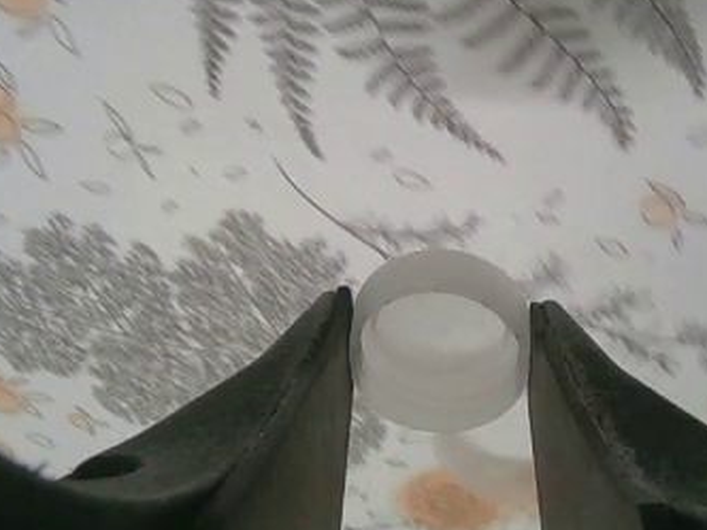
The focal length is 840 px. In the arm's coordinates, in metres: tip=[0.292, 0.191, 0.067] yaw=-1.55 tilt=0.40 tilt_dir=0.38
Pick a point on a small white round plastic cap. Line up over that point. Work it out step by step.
Small white round plastic cap: pixel (441, 348)
Where the gripper would land: (441, 312)
Gap right in the image ≈ 0.001 m
Gap up in the image ≈ -0.001 m
Image right, in the arm's axes = (cos(yaw), sin(yaw)) = (cos(-1.55), sin(-1.55)) = (0.021, -1.000)
Image up, in the arm's axes = (-sin(yaw), cos(yaw)) = (1.000, 0.021)
Move = gap right · image right + gap up · image up = 0.001 · (0.021, -1.000) + (-0.001) · (1.000, 0.021) = (-0.001, -0.001) m
New position = tip + move = (0.292, 0.191) + (-0.001, -0.001) = (0.291, 0.190) m
Distance to move = √((-0.001)² + (-0.001)²) = 0.001 m
Lined up before moving (within 0.02 m)? 0.001 < 0.02, so yes
